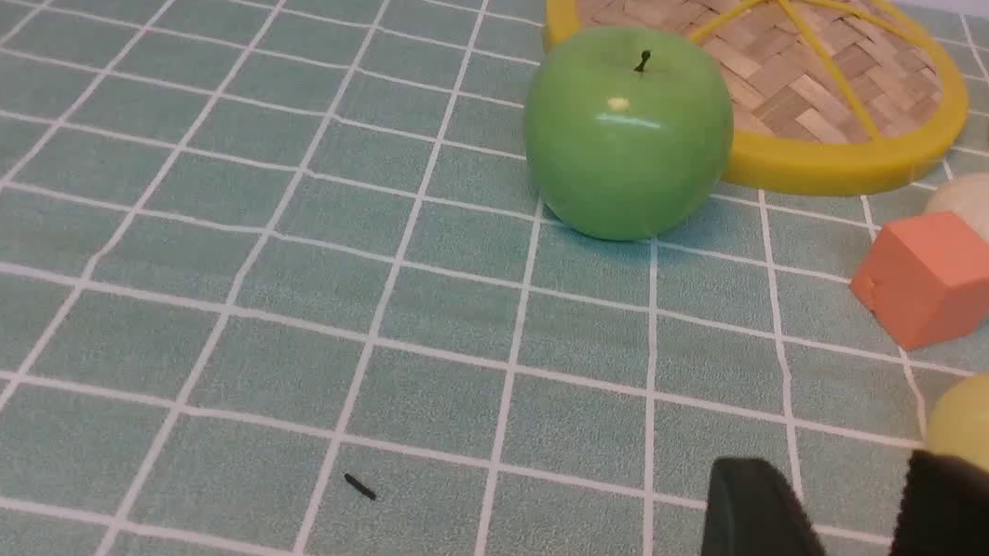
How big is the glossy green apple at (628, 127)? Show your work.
Physical span: about 7.7 cm
Endpoints: (628, 27), (628, 239)
Span in the image = 239 - 27 = 212 px
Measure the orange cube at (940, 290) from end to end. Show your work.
Physical span: about 4.8 cm
Endpoints: (879, 234), (978, 325)
Span in the image = sqrt((978 - 879)^2 + (325 - 234)^2) = 134 px
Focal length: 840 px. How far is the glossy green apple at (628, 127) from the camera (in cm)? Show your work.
Depth = focal length * physical span / span in the image = 840 * 7.7 / 212 = 30.5 cm
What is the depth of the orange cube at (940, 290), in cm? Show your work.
Depth = focal length * physical span / span in the image = 840 * 4.8 / 134 = 30.1 cm
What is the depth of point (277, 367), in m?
0.263
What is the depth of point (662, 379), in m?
0.287
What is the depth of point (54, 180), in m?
0.303
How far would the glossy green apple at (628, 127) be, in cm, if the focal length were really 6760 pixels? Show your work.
Depth = focal length * physical span / span in the image = 6760 * 7.7 / 212 = 245.5 cm
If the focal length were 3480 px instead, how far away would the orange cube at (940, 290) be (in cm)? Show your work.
Depth = focal length * physical span / span in the image = 3480 * 4.8 / 134 = 124.7 cm
